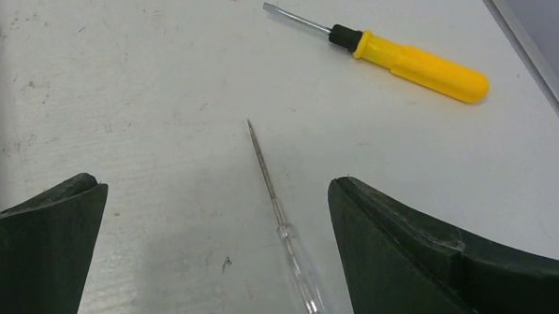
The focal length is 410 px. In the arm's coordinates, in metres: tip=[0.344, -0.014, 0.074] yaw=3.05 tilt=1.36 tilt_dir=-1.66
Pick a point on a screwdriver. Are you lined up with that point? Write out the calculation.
Screwdriver: pixel (418, 65)
Going straight down, the gripper lands at: (216, 233)
Offset right in the image ≈ 0.122 m
Offset up in the image ≈ 0.099 m
Image right, in the arm's axes = (cos(yaw), sin(yaw)) = (cos(3.05), sin(3.05)) = (-0.996, 0.091)
Image up, in the arm's axes = (-sin(yaw), cos(yaw)) = (-0.091, -0.996)
Move = offset right × image right + offset up × image up = 0.122 × (-0.996, 0.091) + 0.099 × (-0.091, -0.996) = (-0.131, -0.088) m
Goal = tip + move = (0.344, -0.014) + (-0.131, -0.088) = (0.213, -0.102) m
Length of the move = √((-0.131)² + (-0.088)²) = 0.158 m
Lined up (within 0.02 m)? 0.158 ≥ 0.02, so no
